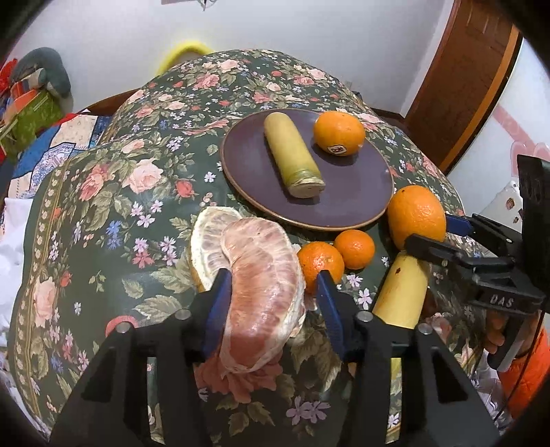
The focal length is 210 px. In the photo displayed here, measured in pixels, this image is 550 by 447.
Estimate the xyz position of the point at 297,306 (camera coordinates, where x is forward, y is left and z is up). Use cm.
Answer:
(11.2, -1.2, -4.7)

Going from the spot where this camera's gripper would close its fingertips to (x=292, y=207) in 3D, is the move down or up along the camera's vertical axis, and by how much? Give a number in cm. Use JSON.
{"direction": "up", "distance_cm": 4.7}

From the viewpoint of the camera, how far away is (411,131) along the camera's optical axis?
1.75 m

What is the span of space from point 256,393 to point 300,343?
44mm

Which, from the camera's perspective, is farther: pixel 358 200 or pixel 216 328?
pixel 358 200

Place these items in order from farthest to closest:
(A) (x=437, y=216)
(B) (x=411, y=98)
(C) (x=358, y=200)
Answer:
1. (B) (x=411, y=98)
2. (C) (x=358, y=200)
3. (A) (x=437, y=216)

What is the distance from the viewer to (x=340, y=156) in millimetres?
238

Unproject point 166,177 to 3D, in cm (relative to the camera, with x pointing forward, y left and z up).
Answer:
(18.1, 10.4, 4.2)

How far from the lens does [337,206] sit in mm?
194

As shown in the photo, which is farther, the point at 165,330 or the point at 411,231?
the point at 411,231

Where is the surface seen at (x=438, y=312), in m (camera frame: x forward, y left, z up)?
(0.137, -0.149, -0.083)

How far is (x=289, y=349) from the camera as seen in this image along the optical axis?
11.5 centimetres

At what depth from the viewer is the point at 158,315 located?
0.11 m

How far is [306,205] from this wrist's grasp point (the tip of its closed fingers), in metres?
0.08

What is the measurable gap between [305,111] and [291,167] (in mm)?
140

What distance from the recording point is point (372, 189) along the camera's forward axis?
211 millimetres

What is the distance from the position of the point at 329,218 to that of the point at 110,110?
89.4 centimetres

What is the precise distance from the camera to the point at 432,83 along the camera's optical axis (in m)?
1.28

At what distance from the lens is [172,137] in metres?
0.22

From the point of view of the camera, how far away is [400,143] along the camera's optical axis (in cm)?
31.6

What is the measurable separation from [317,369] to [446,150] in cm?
211.9

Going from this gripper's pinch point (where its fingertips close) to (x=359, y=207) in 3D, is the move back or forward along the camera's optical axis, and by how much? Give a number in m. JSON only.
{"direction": "forward", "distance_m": 0.064}

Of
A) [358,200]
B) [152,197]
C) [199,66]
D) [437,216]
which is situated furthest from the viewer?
[199,66]

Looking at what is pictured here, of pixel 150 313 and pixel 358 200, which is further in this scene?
pixel 358 200

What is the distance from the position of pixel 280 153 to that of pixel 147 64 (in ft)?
4.48

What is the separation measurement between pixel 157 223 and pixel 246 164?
0.10m

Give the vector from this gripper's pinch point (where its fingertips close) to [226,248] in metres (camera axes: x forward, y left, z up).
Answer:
(0.007, 0.032, 0.017)
